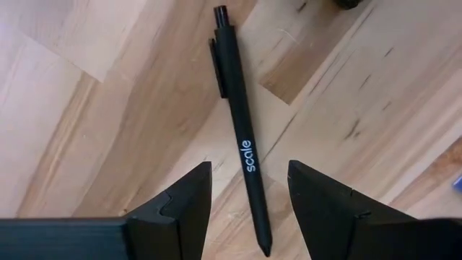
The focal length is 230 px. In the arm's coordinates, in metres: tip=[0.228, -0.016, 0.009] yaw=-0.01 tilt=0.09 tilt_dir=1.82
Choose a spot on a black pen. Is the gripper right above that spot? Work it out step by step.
Black pen: at (238, 123)
Going straight down, the gripper lands at: (252, 158)
Gap right in the image: about -0.008 m
Gap up in the image: about 0.019 m
Image right, in the arm's axes = (cos(yaw), sin(yaw)) = (cos(-0.01), sin(-0.01)) = (1.000, -0.010)
Image up, in the arm's axes = (-sin(yaw), cos(yaw)) = (0.010, 1.000)
Move = gap right * image right + gap up * image up = -0.008 * (1.000, -0.010) + 0.019 * (0.010, 1.000) = (-0.008, 0.019) m
New position = tip + move = (0.228, -0.016) + (-0.008, 0.019) = (0.220, 0.003) m
Length of the move = sqrt((-0.008)^2 + 0.019^2) = 0.021 m
Lined up (within 0.02 m)? 0.021 >= 0.02, so no
